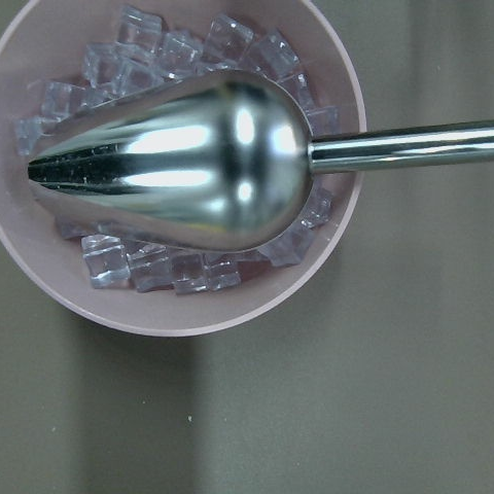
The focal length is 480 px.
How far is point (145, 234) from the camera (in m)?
0.26
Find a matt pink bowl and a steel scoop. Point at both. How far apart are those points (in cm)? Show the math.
Matt pink bowl: pixel (43, 43), depth ≈ 25.9 cm
Steel scoop: pixel (203, 164), depth ≈ 23.0 cm
Difference across the image ≈ 11.5 cm
Depth difference = 25.9 - 23.0 = 2.9 cm
Straight-line distance = √(difference across the image² + depth difference²) = √(11.5² + 2.9²) = 11.9 cm
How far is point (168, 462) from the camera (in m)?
0.35
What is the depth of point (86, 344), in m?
0.34
